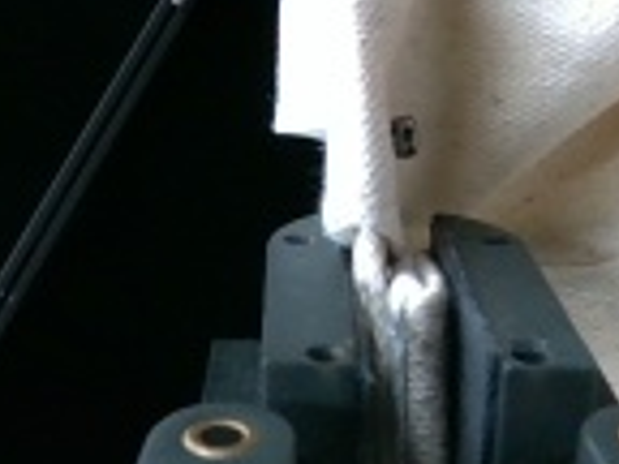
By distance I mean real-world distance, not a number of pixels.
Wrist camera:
Euclidean distance the spot at pixel (92, 186) to the spot at pixel (101, 332):
7in
3D dist the spot at pixel (204, 285) to the spot at pixel (101, 371):
7in
line length the spot at pixel (40, 255) to the spot at pixel (49, 324):
4in
the spot at pixel (101, 371) depth (from camera):
47in
depth of the spot at pixel (40, 255):
46in
